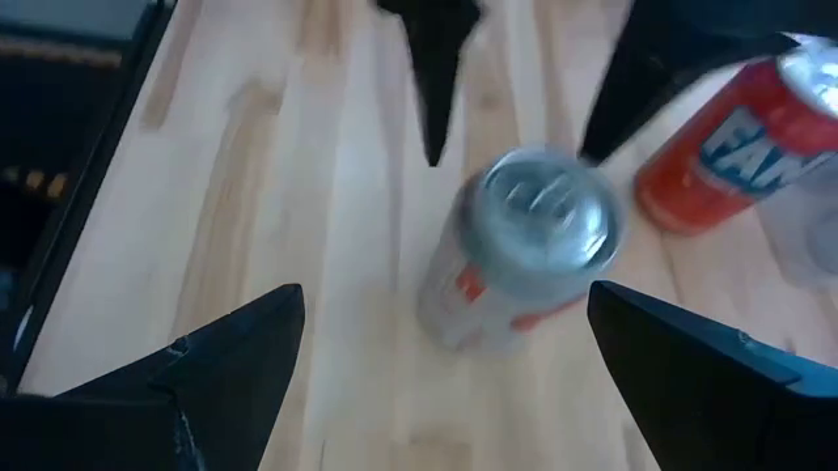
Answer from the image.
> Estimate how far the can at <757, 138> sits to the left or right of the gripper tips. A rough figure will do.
right 17 cm
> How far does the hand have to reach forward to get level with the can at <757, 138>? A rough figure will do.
about 13 cm
